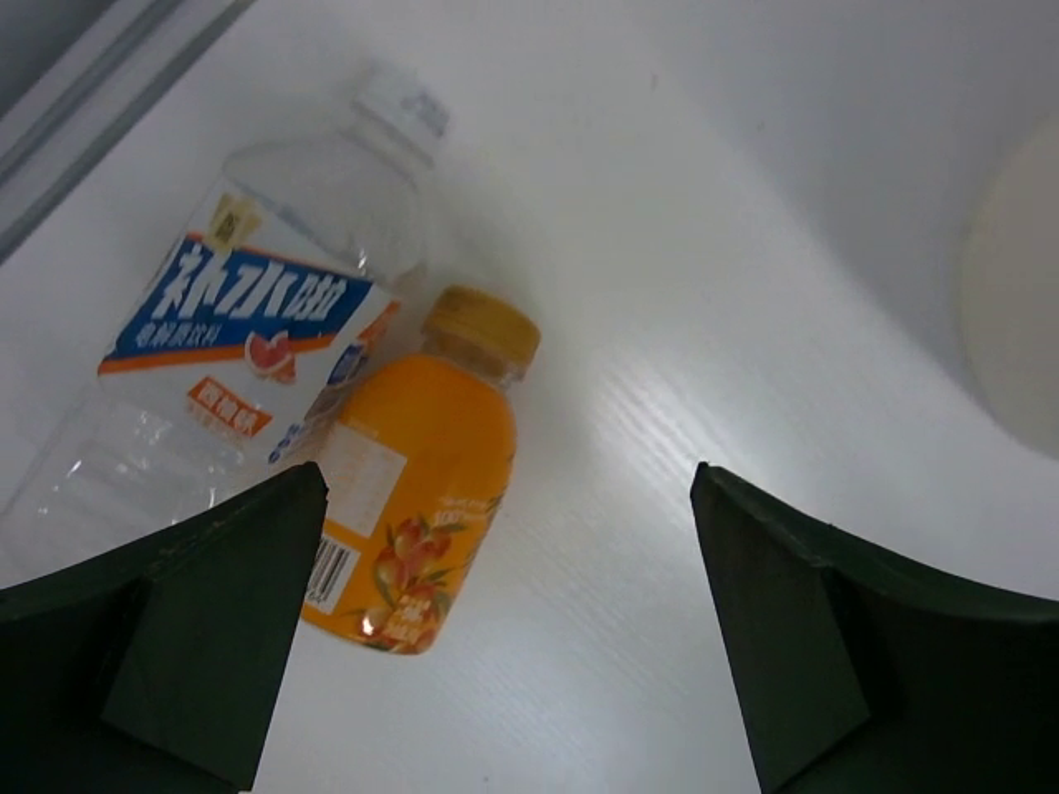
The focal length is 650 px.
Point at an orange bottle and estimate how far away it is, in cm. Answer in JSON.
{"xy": [417, 455], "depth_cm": 19.7}
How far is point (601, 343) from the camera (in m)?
0.255
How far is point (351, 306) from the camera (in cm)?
19.1
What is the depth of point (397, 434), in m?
0.198
